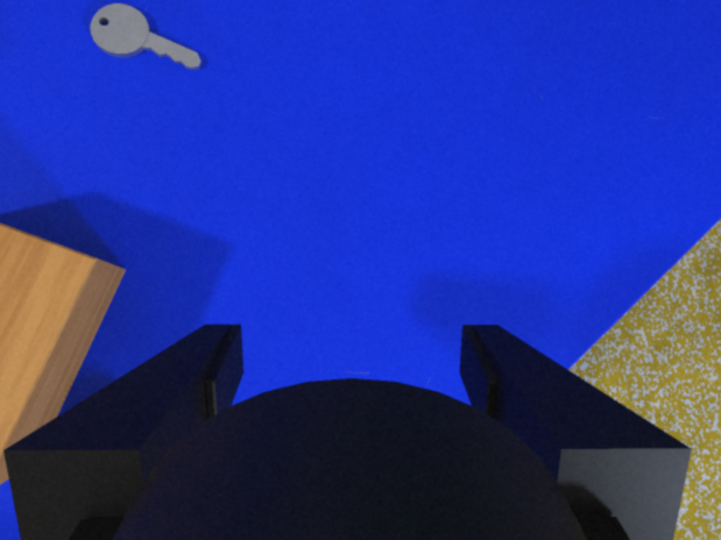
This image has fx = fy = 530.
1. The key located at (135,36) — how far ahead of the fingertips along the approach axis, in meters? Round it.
0.11 meters
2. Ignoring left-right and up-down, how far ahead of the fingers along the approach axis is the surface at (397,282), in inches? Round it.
4 inches
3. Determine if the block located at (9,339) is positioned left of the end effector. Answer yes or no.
Yes
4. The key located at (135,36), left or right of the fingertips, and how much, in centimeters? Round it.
9 centimeters to the left
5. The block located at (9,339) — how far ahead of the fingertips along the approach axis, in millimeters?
20 millimeters
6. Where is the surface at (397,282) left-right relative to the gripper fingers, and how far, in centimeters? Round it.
2 centimeters to the right
